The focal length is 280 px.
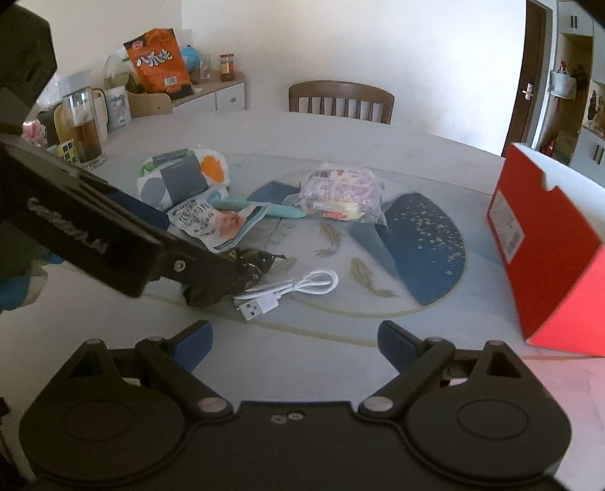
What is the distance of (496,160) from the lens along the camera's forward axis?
19.88 inches

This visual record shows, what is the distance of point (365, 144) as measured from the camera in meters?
0.474

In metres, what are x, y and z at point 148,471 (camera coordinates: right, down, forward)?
(-0.026, 0.037, 0.033)

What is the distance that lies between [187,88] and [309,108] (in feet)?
1.807

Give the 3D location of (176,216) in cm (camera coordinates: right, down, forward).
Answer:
(-12.6, -4.4, 27.7)

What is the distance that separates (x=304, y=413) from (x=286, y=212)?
0.798ft

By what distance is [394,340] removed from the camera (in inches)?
4.18

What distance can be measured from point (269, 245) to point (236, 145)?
28.2 centimetres

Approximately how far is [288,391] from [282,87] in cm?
132.1

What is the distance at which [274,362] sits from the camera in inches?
6.67

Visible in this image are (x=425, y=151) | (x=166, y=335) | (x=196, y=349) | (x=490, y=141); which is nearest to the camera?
(x=196, y=349)

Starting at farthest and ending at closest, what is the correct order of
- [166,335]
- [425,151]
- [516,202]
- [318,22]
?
[318,22], [425,151], [516,202], [166,335]

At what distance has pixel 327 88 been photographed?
3.382 ft

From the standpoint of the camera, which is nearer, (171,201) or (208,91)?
(171,201)

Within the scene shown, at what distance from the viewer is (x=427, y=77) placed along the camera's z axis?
3.126ft

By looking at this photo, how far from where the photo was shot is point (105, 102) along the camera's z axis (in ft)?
1.858

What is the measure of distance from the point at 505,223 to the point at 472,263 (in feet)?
0.245

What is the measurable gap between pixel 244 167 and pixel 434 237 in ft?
0.879

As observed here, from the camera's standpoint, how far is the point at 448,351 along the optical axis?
0.265 ft

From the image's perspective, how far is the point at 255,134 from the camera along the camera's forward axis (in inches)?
19.79

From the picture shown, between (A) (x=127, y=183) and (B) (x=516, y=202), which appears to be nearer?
(B) (x=516, y=202)

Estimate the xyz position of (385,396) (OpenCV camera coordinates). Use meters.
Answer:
(0.021, 0.033, 0.058)

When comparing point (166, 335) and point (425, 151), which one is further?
point (425, 151)
